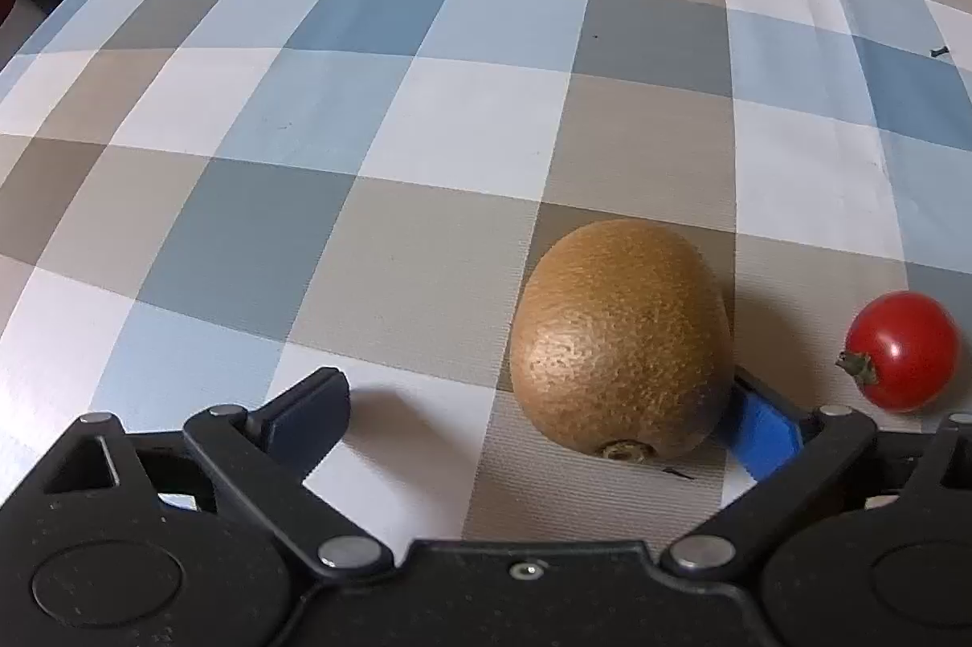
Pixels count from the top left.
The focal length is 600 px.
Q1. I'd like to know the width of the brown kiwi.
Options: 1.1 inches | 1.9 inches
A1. 1.9 inches

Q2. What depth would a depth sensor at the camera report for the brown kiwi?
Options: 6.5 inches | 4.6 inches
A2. 4.6 inches

